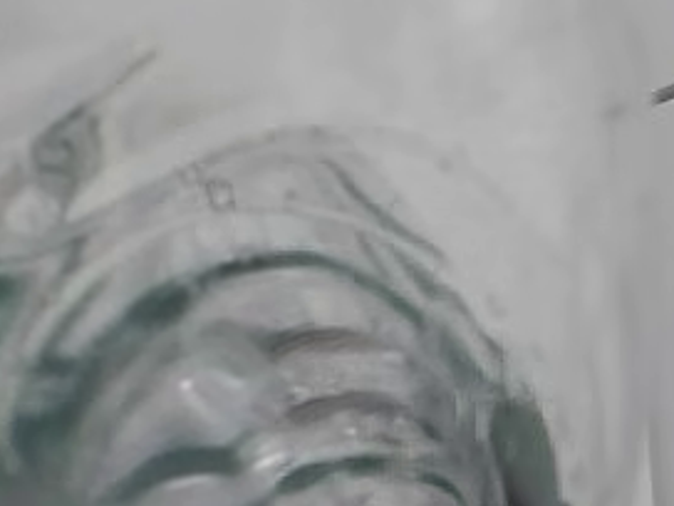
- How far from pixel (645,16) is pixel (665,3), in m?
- 0.01 metres
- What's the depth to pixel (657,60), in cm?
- 46 centimetres
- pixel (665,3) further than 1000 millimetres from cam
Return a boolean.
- False
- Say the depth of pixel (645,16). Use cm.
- 47 centimetres
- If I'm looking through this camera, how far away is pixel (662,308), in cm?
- 42 centimetres
